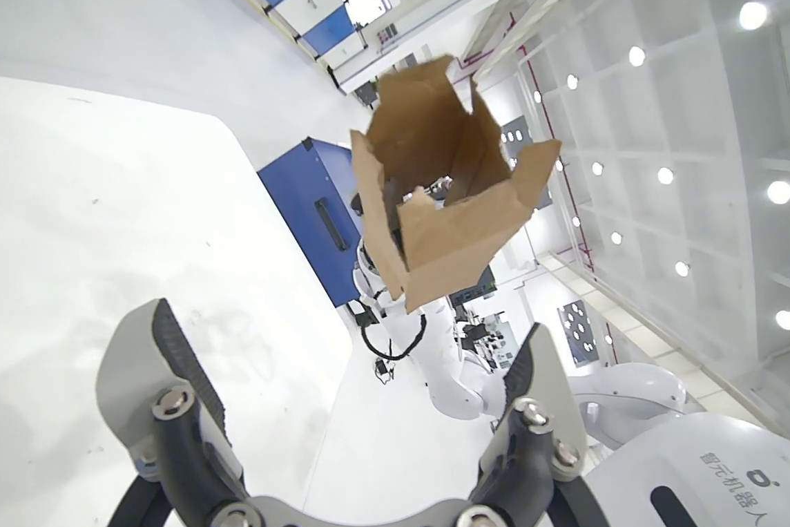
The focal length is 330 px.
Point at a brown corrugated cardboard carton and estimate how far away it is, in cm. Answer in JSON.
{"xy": [421, 136], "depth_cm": 20.9}
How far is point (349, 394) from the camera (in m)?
2.328
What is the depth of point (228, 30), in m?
2.807
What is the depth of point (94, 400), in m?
0.277
